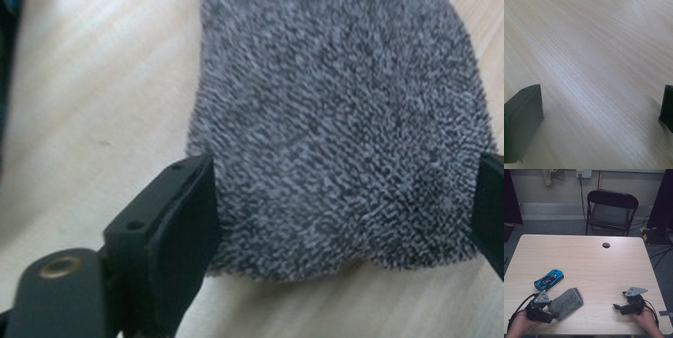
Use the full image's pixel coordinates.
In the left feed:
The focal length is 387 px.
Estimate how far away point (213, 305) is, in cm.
12.0
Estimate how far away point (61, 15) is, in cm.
15.6
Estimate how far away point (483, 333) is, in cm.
12.2
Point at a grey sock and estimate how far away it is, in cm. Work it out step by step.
Position in the image: (335, 90)
Endpoints: (195, 110), (486, 110)
Size in the image = 486 - 195 = 291 px
Actual size ≈ 9.6 cm
Distance = focal length · actual size / size in the image = 387 · 9.6 / 291 = 12.8 cm
